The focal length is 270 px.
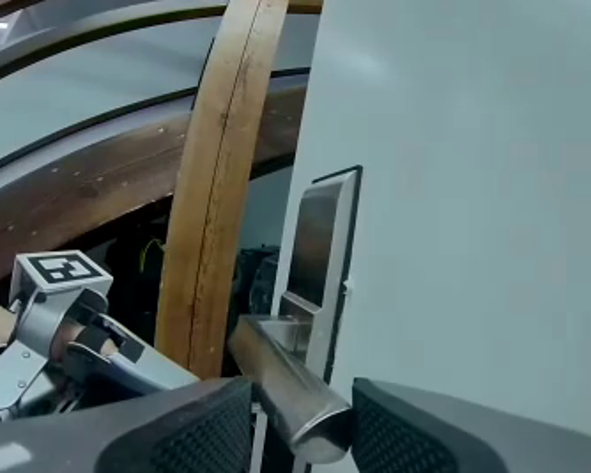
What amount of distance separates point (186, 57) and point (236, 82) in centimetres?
178.9

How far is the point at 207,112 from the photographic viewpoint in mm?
580

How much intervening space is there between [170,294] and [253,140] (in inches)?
15.98

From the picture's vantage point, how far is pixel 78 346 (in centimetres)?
15.4

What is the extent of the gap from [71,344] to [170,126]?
2.200ft

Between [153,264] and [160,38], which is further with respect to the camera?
[160,38]

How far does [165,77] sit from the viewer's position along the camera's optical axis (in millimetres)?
1797

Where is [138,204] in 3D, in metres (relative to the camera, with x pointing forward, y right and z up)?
(0.649, -0.409, 0.087)

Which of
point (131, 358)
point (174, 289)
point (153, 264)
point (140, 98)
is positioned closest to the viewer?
point (131, 358)

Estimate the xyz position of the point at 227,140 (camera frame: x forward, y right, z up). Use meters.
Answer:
(0.604, -0.159, 0.224)

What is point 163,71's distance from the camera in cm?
179.0

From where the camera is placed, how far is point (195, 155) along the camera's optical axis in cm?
57.1

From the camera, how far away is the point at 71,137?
1.54m

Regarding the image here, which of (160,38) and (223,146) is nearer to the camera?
(223,146)

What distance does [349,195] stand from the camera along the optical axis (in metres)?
0.21

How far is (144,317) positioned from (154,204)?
2.125 feet

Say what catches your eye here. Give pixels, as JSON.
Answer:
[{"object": "door handle", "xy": [271, 358]}]

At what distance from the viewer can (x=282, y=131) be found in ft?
2.68
